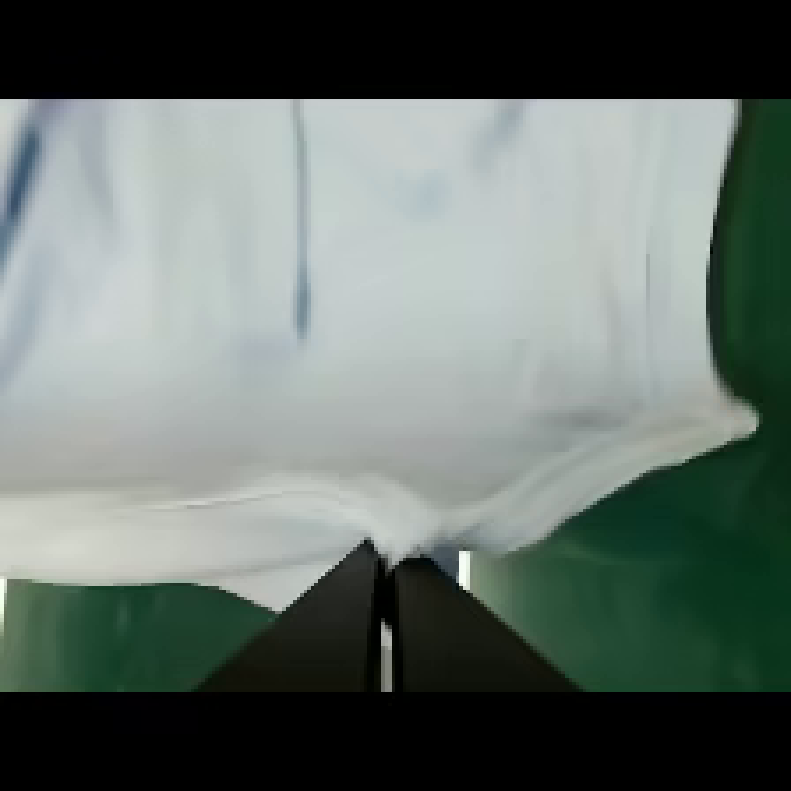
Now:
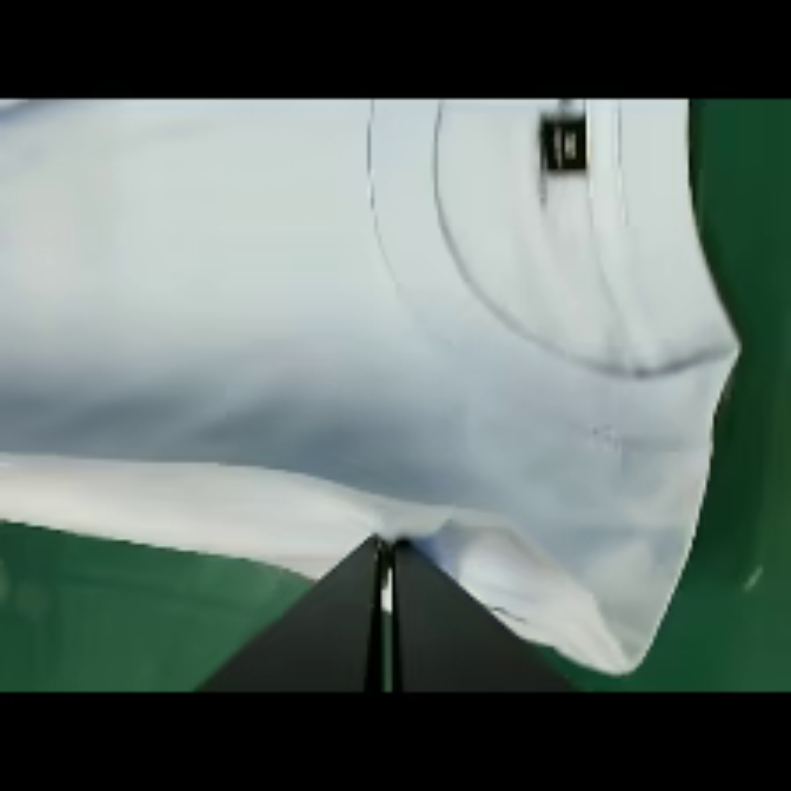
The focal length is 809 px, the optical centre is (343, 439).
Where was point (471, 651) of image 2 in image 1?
on the gripper
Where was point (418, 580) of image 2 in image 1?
on the gripper
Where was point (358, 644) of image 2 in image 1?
on the gripper
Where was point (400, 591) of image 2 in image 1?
on the gripper
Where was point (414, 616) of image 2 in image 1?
on the gripper
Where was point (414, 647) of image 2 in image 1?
on the gripper
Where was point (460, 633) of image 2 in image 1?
on the gripper
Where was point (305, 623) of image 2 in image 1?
on the gripper
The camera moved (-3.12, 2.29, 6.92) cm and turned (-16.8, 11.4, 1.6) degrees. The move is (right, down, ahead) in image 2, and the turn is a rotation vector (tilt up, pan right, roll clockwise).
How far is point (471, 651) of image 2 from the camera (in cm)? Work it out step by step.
Match in image 1: it moves with the camera, so can't triangulate
Depth by eye ≈ 11.6 cm
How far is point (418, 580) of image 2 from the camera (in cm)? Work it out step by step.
Match in image 1: it moves with the camera, so can't triangulate
Depth by eye ≈ 14.4 cm
